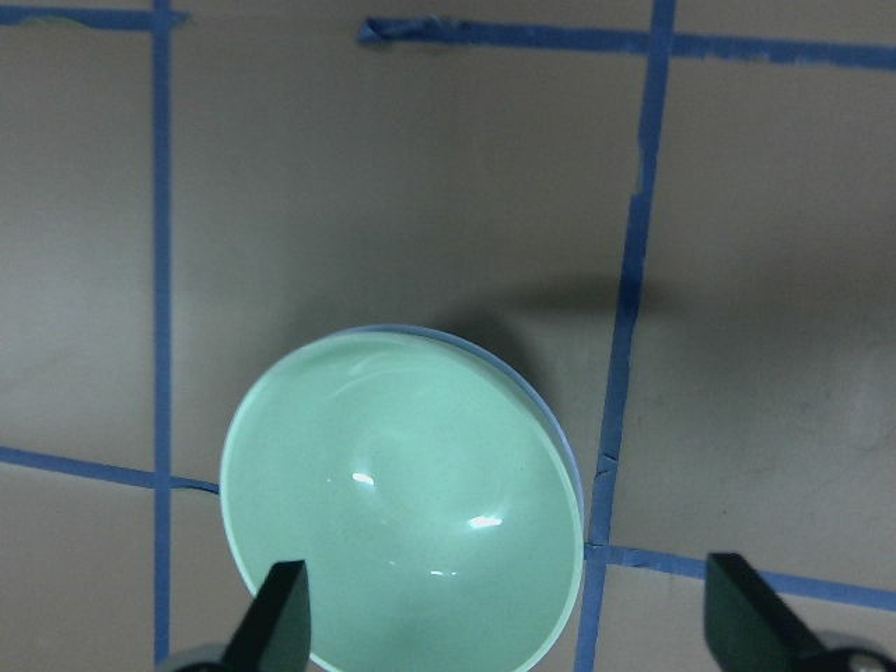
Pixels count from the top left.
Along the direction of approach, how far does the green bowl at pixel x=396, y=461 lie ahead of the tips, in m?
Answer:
0.164
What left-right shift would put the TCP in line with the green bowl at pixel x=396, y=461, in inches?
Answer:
left: 1.6
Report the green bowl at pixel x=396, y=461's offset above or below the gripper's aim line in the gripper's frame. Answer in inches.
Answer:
down: 0.9
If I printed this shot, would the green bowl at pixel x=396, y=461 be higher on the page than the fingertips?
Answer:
yes
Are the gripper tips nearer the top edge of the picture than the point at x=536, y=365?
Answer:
no
